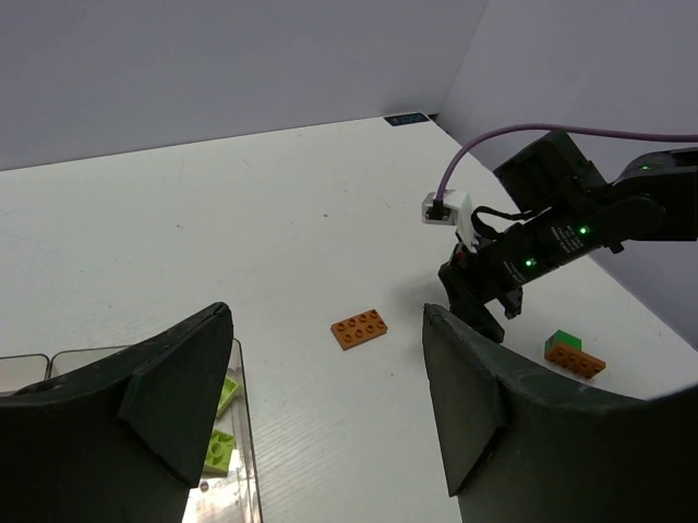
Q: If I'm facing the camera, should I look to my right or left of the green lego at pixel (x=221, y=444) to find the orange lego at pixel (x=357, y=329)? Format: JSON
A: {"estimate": "left"}
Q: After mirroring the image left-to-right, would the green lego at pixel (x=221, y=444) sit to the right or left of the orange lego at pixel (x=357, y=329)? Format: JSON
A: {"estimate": "right"}
